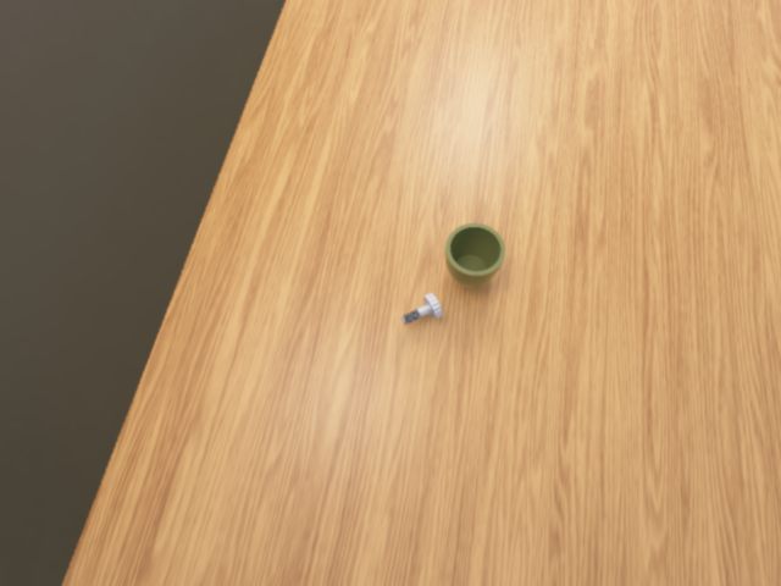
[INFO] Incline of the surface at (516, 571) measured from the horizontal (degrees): 0 deg
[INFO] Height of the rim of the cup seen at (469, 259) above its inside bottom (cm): 5.0 cm
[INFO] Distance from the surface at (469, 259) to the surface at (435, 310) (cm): 8.4 cm
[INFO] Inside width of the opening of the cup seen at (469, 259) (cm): 5.4 cm
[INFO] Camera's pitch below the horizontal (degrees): 67 deg
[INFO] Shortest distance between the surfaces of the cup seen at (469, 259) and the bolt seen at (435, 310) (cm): 2.9 cm
